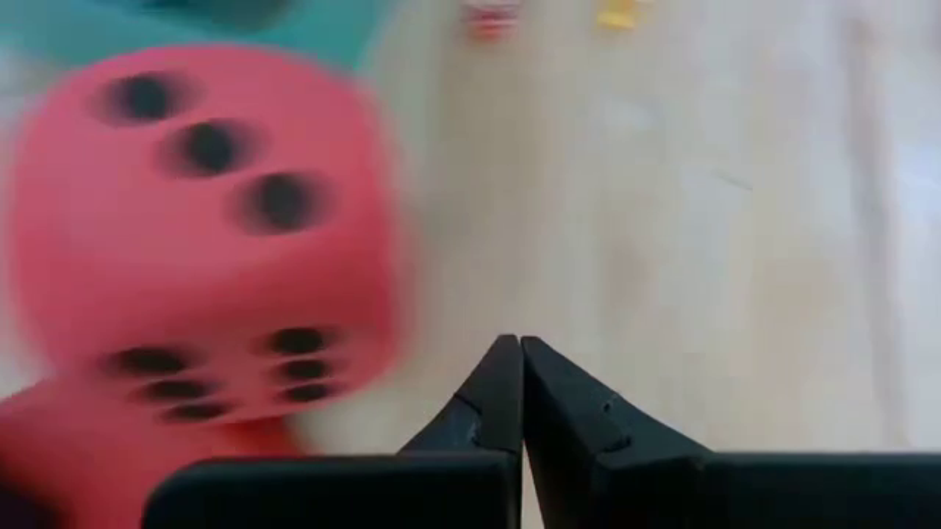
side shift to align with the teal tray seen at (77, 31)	Left by 16.5 cm.
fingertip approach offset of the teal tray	10.7 cm.
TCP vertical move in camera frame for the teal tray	Up.
